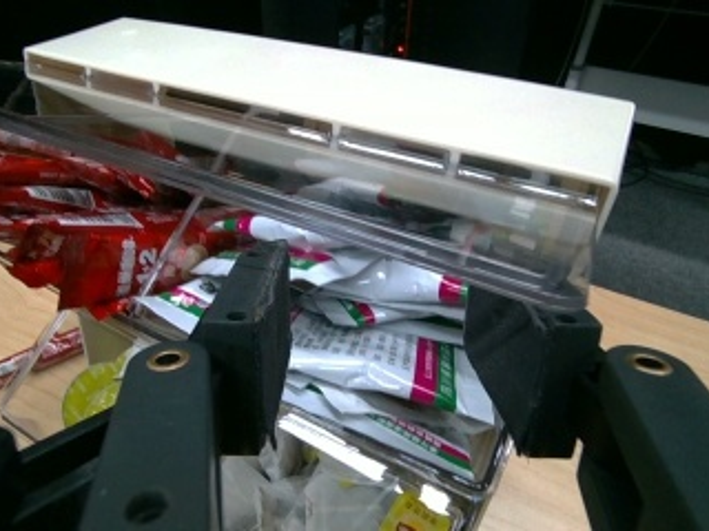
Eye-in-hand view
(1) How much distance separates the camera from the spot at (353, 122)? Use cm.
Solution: 16.3 centimeters
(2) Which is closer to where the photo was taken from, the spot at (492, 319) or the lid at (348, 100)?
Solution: the spot at (492, 319)
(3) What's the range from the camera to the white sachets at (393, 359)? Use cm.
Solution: 15.0 centimeters
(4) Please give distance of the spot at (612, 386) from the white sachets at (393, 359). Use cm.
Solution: 8.9 centimeters
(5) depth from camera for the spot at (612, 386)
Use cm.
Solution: 6.6 centimeters
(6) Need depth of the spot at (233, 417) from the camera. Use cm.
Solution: 7.5 centimeters
